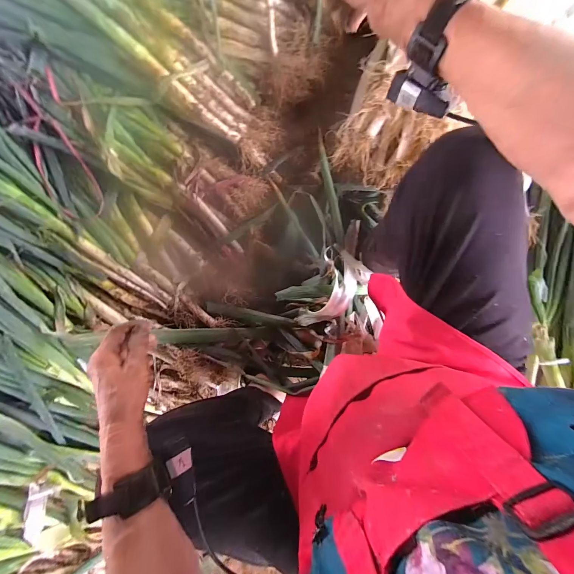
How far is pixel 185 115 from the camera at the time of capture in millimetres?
743

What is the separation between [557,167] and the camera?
22.6 cm

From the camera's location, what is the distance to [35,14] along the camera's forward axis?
0.652 metres

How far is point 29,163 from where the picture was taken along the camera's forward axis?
74.7 centimetres

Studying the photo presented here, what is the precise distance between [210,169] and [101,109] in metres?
0.292

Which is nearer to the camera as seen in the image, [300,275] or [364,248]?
[364,248]

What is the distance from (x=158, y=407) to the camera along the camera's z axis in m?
0.744

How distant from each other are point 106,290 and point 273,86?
679 millimetres

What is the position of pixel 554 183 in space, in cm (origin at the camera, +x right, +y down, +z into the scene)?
(21.3, -8.3, 23.3)

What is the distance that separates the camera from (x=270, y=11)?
2.284 feet

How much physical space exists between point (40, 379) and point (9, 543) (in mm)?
388

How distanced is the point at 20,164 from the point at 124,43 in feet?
1.304

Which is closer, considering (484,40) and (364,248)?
(484,40)

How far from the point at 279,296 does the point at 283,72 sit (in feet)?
1.794

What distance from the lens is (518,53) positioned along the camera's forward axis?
0.698 feet

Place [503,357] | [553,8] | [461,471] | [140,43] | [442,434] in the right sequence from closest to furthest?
[461,471]
[442,434]
[503,357]
[553,8]
[140,43]

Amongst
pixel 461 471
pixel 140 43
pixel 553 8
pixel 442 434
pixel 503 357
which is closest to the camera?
pixel 461 471

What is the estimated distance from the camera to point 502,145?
0.258 m

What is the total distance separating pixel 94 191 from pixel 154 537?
0.775m

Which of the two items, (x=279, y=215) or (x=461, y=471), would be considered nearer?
(x=461, y=471)

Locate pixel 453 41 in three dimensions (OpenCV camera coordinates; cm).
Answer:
(14.4, -21.2, 25.2)

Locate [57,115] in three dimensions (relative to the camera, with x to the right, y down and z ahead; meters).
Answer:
(-0.572, -0.428, 0.726)

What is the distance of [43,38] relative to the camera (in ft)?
2.205
